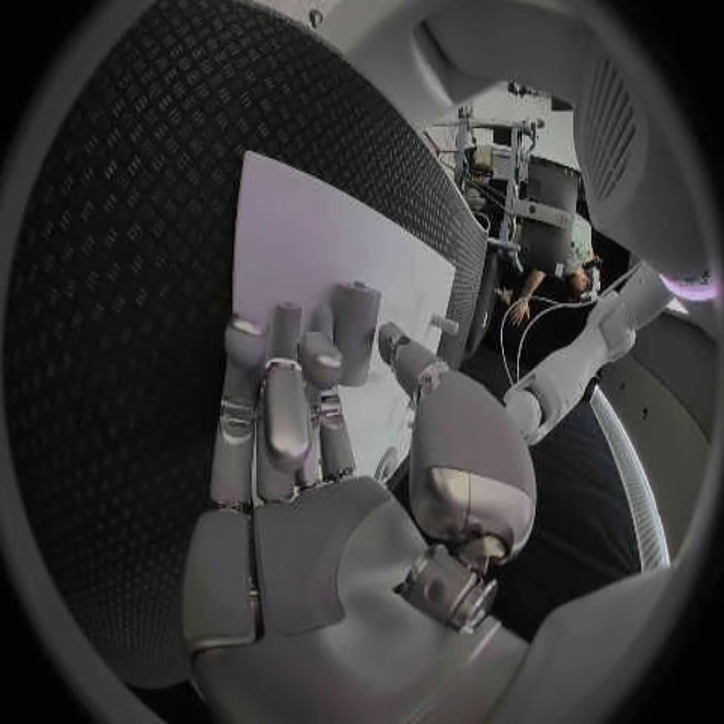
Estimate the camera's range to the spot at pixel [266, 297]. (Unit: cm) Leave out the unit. 11.0
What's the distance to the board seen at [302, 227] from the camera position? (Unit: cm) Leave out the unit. 11.3
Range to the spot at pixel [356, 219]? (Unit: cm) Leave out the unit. 14.3
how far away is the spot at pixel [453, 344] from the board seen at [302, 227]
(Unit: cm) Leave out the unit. 49.9
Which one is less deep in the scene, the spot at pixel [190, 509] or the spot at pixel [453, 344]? spot at pixel [190, 509]
